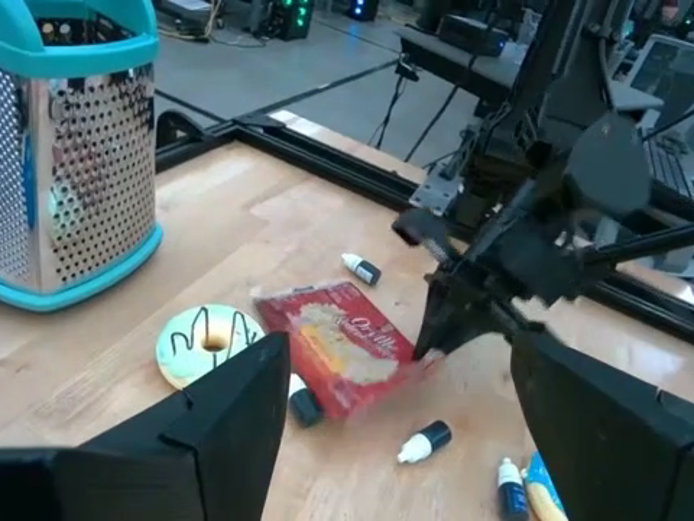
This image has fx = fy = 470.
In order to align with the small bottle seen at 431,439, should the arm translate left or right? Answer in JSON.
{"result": "right"}
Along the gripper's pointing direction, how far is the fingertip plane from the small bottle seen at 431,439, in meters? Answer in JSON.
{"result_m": 0.196}
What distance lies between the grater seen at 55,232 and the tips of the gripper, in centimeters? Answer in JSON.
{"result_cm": 31.7}
